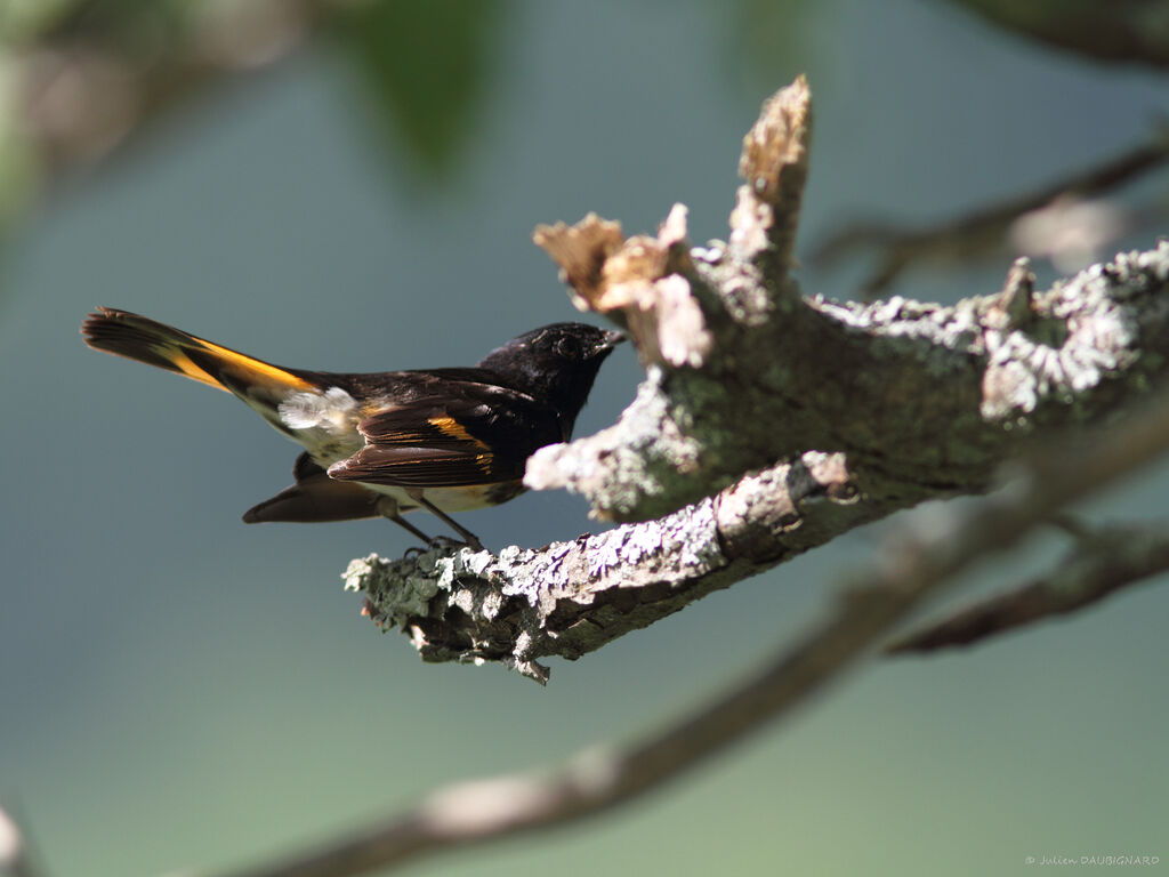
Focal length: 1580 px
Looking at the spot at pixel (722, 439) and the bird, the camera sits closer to the spot at pixel (722, 439).
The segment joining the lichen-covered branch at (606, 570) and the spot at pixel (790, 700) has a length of 100 millimetres.
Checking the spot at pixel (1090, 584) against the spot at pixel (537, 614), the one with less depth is the spot at pixel (1090, 584).
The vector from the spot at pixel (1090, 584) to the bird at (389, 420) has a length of 190 millimetres.
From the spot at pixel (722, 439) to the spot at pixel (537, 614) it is 74 millimetres.
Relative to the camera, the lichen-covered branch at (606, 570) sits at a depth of 292 millimetres.
